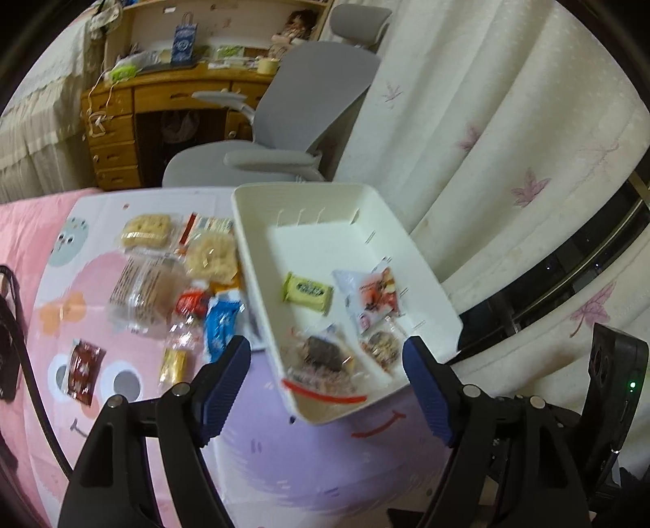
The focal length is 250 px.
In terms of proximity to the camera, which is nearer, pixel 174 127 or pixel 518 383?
pixel 518 383

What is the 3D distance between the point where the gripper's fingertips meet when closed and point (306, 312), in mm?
219

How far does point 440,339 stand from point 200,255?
0.35 m

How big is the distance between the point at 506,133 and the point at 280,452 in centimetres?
46.7

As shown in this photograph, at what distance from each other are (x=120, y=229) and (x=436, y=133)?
560 mm

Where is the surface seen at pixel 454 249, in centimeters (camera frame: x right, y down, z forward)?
(20.0, -4.0, 34.3)

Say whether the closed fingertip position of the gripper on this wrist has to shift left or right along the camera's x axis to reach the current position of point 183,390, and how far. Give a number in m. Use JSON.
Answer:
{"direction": "left", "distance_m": 0.049}

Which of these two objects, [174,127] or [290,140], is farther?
[174,127]

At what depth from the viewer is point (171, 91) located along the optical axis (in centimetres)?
73.7

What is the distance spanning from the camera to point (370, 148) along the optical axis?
515mm

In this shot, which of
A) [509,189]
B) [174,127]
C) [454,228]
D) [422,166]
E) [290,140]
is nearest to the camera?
[509,189]

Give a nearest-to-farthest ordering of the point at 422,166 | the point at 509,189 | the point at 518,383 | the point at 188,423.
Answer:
1. the point at 188,423
2. the point at 518,383
3. the point at 509,189
4. the point at 422,166

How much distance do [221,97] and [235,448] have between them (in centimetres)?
106.0

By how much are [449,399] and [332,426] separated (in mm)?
245

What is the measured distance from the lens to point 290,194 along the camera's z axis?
0.38m

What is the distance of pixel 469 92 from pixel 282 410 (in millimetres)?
504

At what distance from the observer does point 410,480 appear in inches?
9.43

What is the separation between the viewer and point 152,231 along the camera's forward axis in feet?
1.02

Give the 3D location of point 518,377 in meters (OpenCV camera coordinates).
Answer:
(0.235, 0.122, 0.214)

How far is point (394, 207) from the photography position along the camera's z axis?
472mm

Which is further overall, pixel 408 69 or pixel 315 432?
pixel 408 69

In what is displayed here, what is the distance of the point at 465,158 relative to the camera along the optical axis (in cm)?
27.8

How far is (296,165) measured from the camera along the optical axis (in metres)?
0.56

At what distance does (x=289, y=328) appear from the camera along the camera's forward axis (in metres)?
0.33

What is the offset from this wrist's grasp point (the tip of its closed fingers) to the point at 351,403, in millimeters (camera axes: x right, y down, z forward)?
(27, 86, 83)

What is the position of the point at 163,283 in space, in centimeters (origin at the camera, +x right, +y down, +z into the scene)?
(-19.8, 1.0, 26.5)

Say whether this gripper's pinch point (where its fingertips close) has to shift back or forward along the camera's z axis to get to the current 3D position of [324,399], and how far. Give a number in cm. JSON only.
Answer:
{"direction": "forward", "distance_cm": 7.3}
